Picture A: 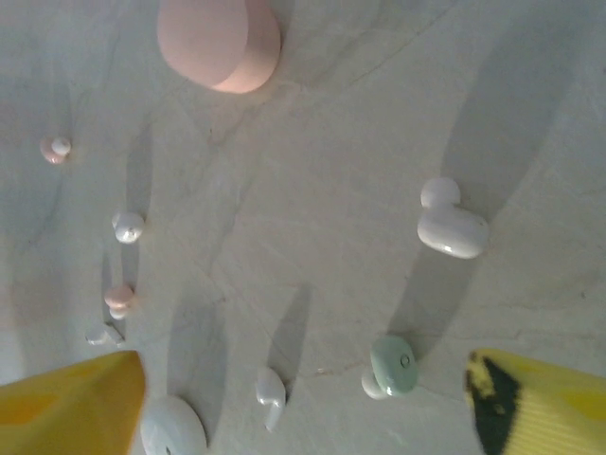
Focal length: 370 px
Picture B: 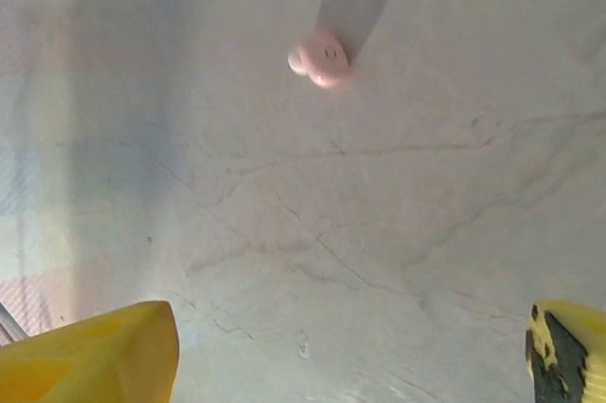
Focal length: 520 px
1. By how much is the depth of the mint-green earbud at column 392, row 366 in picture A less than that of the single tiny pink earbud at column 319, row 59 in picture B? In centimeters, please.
5.1 cm
